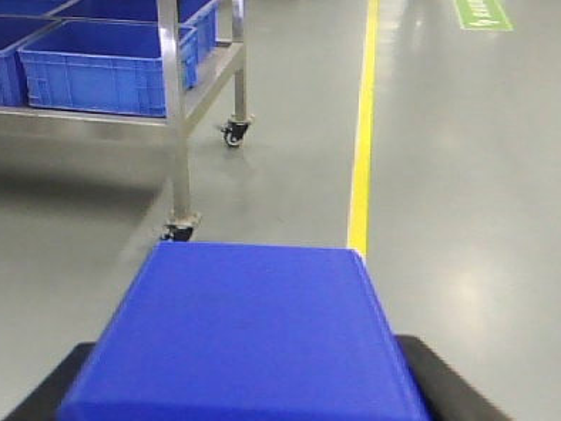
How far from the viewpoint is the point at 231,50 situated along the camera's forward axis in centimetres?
236.4

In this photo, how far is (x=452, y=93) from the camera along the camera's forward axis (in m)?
3.10

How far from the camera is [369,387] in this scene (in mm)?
90

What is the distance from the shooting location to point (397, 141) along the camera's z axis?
2.66 m

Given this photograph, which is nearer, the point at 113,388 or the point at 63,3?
the point at 113,388

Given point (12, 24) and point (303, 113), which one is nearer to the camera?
point (12, 24)

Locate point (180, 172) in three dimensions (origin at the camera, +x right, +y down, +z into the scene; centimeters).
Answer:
(-26.7, -10.1, 185.8)

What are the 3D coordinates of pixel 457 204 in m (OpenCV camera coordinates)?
(0.556, -0.020, 2.257)

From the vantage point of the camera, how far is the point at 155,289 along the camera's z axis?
0.11 m

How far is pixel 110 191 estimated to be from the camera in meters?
2.30

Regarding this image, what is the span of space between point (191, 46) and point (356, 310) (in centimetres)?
200.3

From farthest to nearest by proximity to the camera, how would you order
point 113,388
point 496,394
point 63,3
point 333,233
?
point 63,3 > point 333,233 > point 496,394 > point 113,388

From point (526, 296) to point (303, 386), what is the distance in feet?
6.15

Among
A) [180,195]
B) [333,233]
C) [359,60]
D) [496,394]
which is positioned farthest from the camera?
[359,60]

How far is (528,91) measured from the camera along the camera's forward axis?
123.32 inches

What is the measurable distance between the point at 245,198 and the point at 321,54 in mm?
1510

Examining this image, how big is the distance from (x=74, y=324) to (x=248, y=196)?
2.533ft

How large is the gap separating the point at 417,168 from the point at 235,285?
94.77 inches

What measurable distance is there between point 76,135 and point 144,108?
0.19m

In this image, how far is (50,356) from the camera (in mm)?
1605

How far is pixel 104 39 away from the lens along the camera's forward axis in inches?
82.09

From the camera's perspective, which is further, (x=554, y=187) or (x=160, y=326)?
(x=554, y=187)

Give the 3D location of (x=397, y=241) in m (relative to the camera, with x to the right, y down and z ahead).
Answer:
(0.339, 0.089, 2.062)
